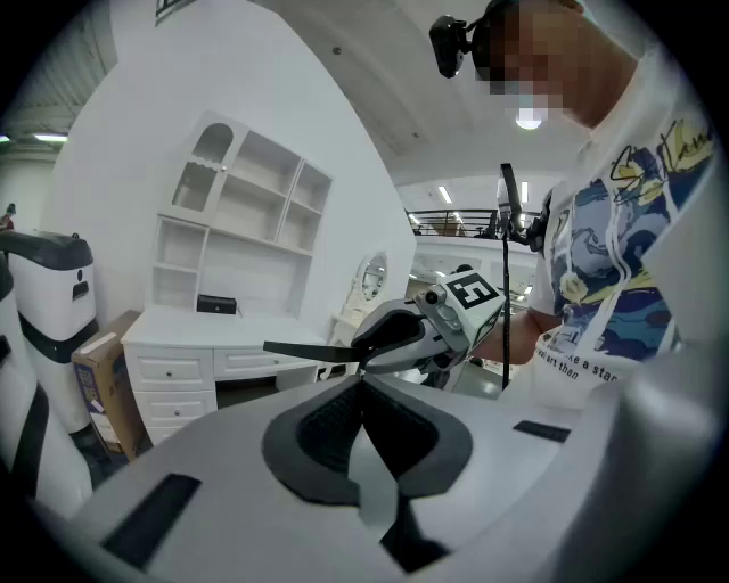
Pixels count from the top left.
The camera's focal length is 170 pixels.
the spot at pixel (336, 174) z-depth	1.35 m
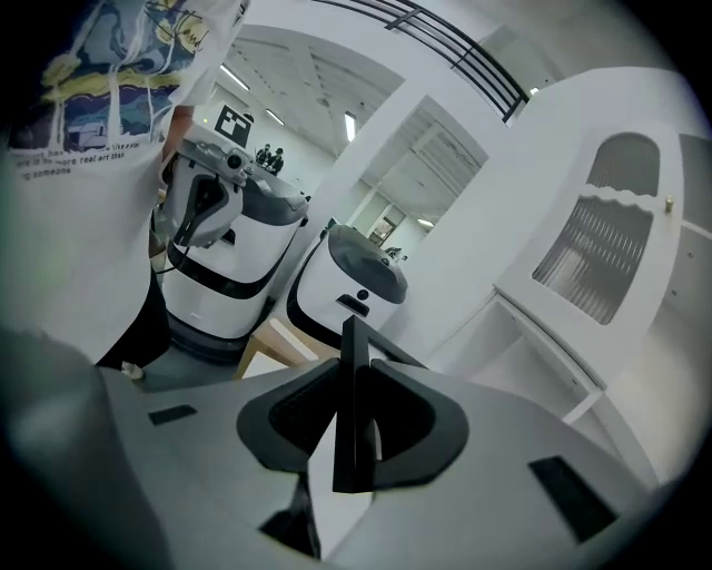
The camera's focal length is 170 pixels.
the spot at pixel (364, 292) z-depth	0.74 m
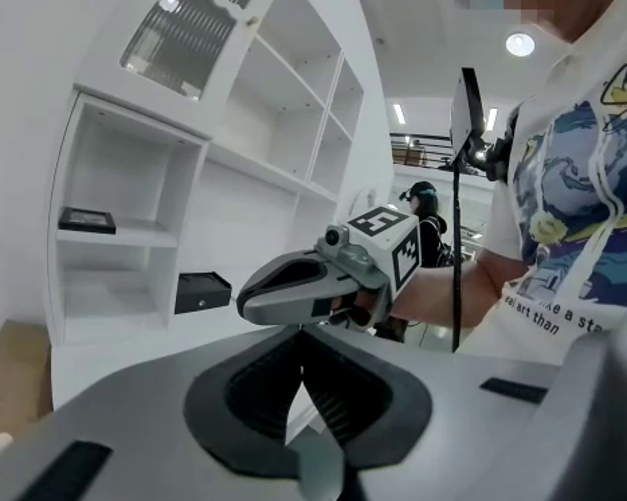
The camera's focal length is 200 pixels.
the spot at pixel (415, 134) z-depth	3.98 m
